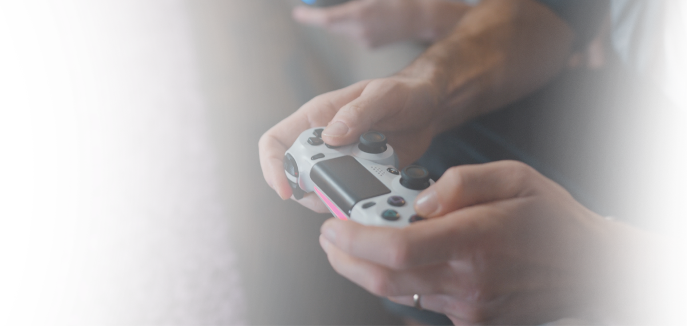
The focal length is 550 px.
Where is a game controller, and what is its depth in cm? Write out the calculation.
Position in the image: (356, 178)
Edges: (285, 154), (414, 197)
Apparent size = √((414 - 285)² + (197 - 154)²) = 136 px
Real size ≈ 11.0 cm
Distance = focal length · real size / apparent size = 550 · 11.0 / 136 = 44.5 cm
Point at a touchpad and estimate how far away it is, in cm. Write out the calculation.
Position in the image: (346, 181)
Edges: (310, 170), (390, 192)
Apparent size = √((390 - 310)² + (192 - 170)²) = 83 px
Real size ≈ 6.6 cm
Distance = focal length · real size / apparent size = 550 · 6.6 / 83 = 43.7 cm
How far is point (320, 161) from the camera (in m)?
0.459
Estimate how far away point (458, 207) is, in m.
0.382
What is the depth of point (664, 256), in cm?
45.5
